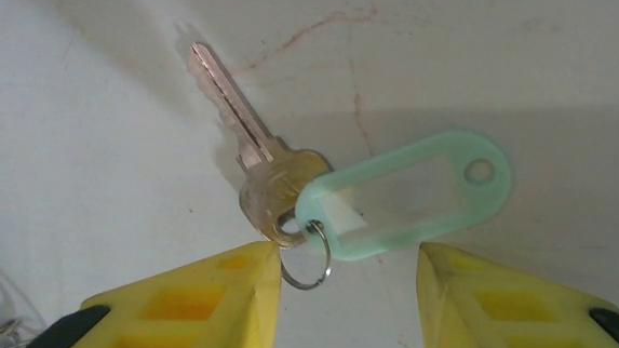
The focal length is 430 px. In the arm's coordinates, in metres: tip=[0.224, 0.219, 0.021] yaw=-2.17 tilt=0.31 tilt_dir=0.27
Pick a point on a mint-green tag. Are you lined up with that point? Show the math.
Mint-green tag: at (412, 193)
Going straight down, the gripper lands at: (358, 242)
Offset right in the picture ≈ 0.013 m
Offset up in the picture ≈ 0.013 m
Picture right, in the arm's axes = (cos(yaw), sin(yaw)) = (cos(-2.17), sin(-2.17)) = (-0.564, -0.826)
Picture up, in the arm's axes = (-sin(yaw), cos(yaw)) = (0.826, -0.564)
Move = offset right · picture right + offset up · picture up = 0.013 · (-0.564, -0.826) + 0.013 · (0.826, -0.564) = (0.003, -0.018) m
Target = tip + move = (0.224, 0.219) + (0.003, -0.018) = (0.227, 0.201) m
Distance to move = √(0.003² + (-0.018)²) = 0.018 m
Lined up (within 0.02 m)? 0.018 < 0.02, so yes
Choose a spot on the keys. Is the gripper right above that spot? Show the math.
Keys: at (259, 159)
Going straight down, the gripper lands at: (358, 242)
Offset right in the picture ≈ -0.024 m
Offset up in the picture ≈ 0.019 m
Picture right, in the arm's axes = (cos(yaw), sin(yaw)) = (cos(-2.17), sin(-2.17)) = (-0.564, -0.826)
Picture up, in the arm's axes = (-sin(yaw), cos(yaw)) = (0.826, -0.564)
Move = offset right · picture right + offset up · picture up = -0.024 · (-0.564, -0.826) + 0.019 · (0.826, -0.564) = (0.029, 0.009) m
Target = tip + move = (0.224, 0.219) + (0.029, 0.009) = (0.253, 0.228) m
Distance to move = √(0.029² + 0.009²) = 0.030 m
Lined up (within 0.02 m)? 0.030 ≥ 0.02, so no
